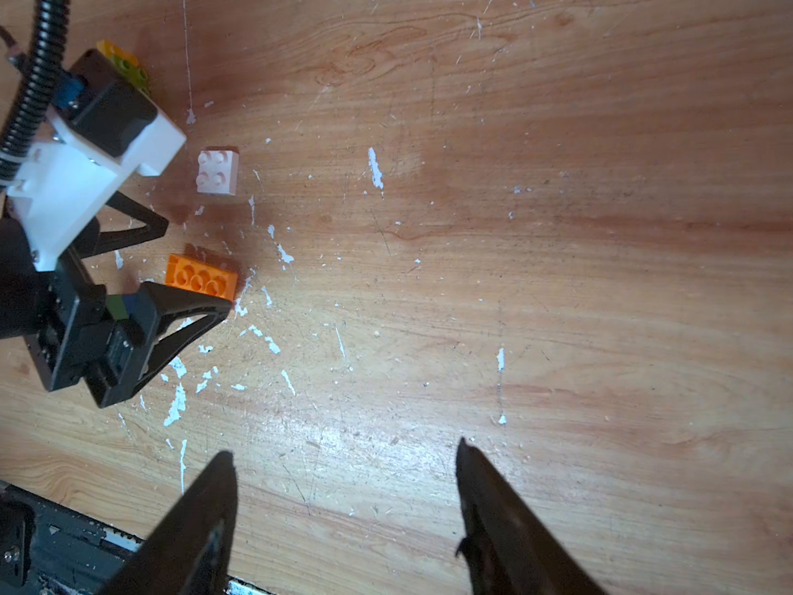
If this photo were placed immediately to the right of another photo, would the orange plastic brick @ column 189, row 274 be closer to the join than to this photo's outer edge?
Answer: Yes.
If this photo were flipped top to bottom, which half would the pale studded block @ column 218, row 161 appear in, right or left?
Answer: Left.
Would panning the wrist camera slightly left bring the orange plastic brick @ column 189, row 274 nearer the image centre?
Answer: Yes.
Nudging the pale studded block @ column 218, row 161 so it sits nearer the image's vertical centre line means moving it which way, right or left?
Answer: Right.
